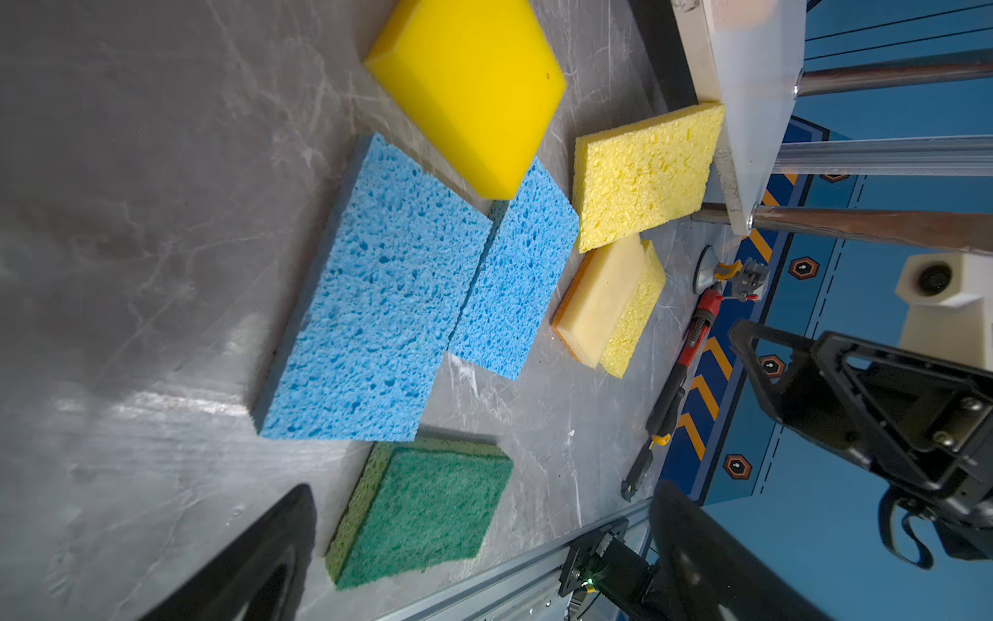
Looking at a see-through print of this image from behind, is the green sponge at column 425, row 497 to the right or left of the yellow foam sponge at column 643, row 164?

right

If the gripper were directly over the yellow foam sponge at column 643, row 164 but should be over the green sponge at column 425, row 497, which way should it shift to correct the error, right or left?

left

